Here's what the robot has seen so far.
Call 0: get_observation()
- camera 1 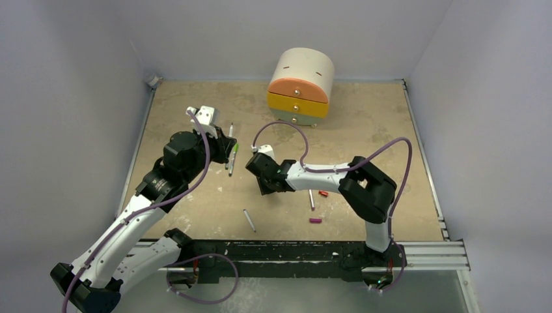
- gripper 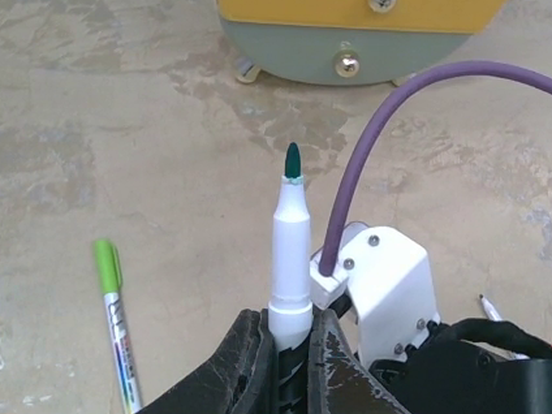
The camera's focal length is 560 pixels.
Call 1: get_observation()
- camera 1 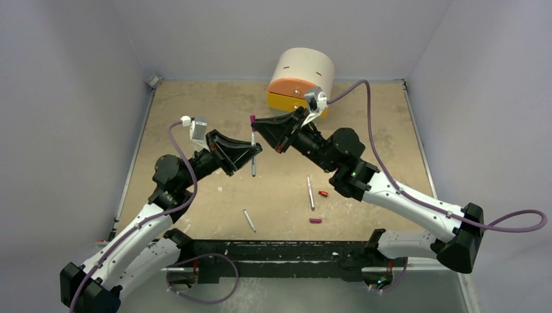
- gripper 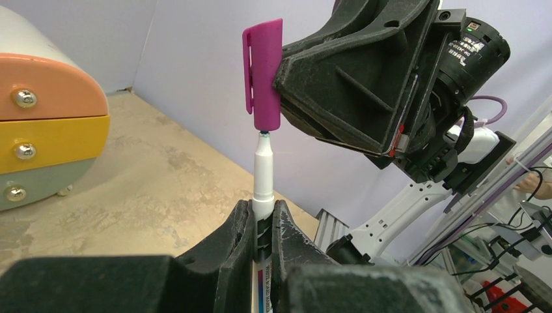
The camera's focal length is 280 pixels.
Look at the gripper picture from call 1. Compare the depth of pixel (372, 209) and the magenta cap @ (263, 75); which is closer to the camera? The magenta cap @ (263, 75) sits closer.
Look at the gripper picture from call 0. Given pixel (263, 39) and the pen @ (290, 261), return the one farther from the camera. Farther: pixel (263, 39)
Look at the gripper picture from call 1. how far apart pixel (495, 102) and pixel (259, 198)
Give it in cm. 79.8 cm or so.
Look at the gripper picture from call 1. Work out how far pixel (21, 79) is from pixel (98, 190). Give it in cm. Roughly 26.1 cm in a straight line.
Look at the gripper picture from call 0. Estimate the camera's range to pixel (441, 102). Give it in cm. Roughly 55.1 cm from the viewpoint.
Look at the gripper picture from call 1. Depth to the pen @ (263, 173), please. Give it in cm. Approximately 11.8 cm.
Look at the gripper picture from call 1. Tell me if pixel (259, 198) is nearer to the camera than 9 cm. no
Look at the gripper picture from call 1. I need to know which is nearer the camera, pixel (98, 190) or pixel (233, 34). I'd say pixel (98, 190).
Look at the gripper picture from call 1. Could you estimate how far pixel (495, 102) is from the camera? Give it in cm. Close to 68.7 cm.
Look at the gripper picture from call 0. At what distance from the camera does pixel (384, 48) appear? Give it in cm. I'd estimate 46.9 cm.
